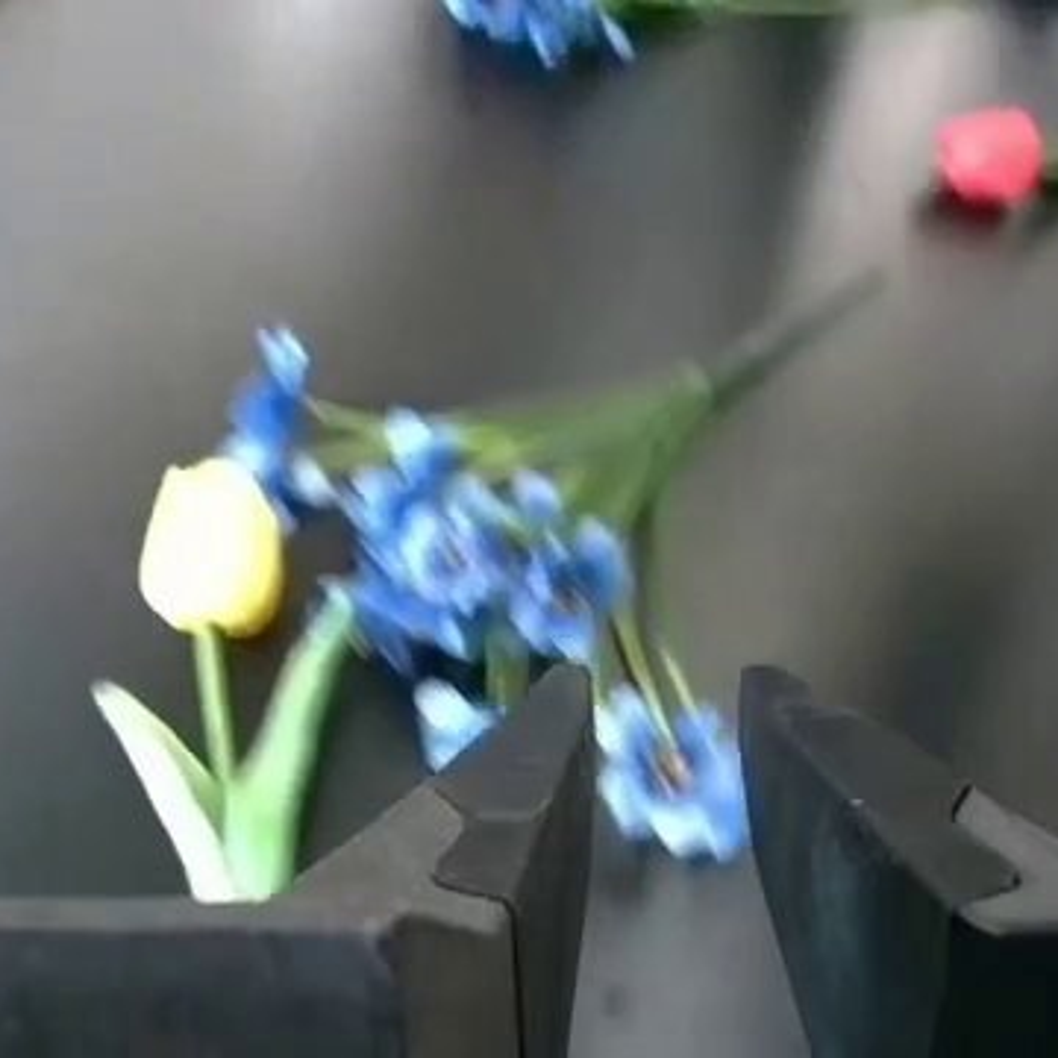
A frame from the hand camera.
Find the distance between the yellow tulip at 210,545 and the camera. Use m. 0.270 meters
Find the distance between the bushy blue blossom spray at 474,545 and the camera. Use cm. 25.7 centimeters
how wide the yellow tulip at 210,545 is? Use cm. 3.9 centimeters
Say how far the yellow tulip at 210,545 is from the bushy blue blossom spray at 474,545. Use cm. 7.8 centimeters
